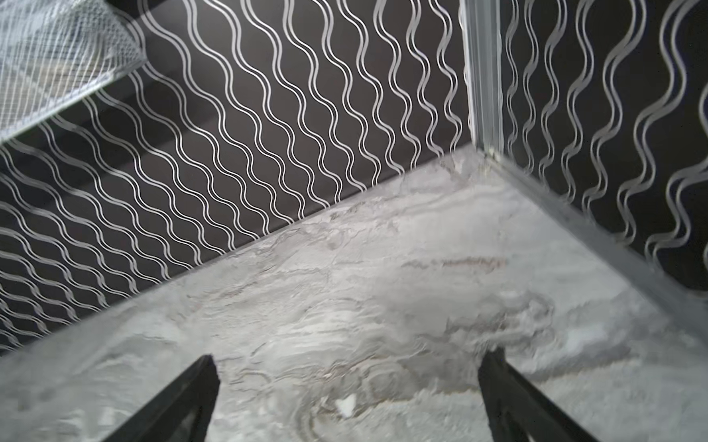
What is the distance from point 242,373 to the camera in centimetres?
33.7

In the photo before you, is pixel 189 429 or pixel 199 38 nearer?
pixel 189 429

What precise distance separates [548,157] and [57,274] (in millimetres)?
913

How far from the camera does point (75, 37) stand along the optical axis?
0.254 metres

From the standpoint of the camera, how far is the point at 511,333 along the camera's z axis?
0.859 ft

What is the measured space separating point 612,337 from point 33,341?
1.032m

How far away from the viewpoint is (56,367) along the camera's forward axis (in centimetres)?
48.0

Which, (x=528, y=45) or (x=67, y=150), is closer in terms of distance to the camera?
(x=528, y=45)

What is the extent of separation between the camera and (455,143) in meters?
0.514

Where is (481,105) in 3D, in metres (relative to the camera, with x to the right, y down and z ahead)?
(0.218, -0.186, 0.459)

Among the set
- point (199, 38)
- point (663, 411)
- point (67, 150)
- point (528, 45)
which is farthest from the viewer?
point (67, 150)

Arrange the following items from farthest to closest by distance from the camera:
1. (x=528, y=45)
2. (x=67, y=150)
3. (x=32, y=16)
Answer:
(x=67, y=150) → (x=528, y=45) → (x=32, y=16)

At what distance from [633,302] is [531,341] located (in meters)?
0.093

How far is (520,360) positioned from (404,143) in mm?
365

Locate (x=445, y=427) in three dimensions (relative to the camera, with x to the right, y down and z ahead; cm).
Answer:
(7.8, 16.6, 23.3)

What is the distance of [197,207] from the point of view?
1.671ft

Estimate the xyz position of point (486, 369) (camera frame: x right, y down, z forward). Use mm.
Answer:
(45, 47, 92)

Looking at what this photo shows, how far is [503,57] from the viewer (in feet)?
1.295

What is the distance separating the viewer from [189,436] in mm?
80

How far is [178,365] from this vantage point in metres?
0.382

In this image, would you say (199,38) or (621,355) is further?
(199,38)

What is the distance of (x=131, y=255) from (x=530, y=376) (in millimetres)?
683

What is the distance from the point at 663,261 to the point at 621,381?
141 millimetres
